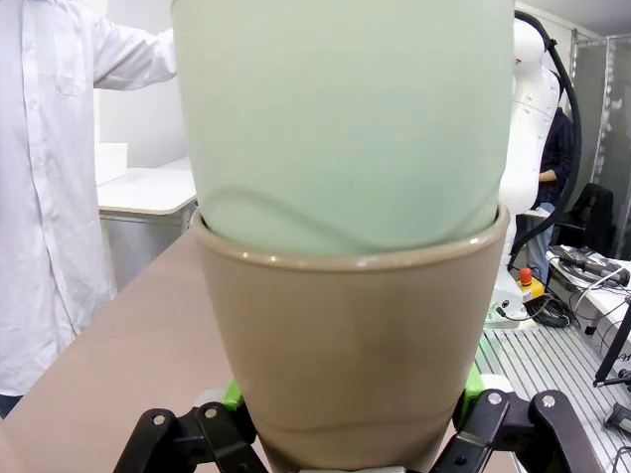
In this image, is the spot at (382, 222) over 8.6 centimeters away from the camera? No.
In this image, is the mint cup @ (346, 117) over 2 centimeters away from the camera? Yes.
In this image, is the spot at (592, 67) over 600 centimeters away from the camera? No.
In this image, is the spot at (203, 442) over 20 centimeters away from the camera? No.
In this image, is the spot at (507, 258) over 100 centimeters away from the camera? No.
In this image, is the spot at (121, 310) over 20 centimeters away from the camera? Yes.
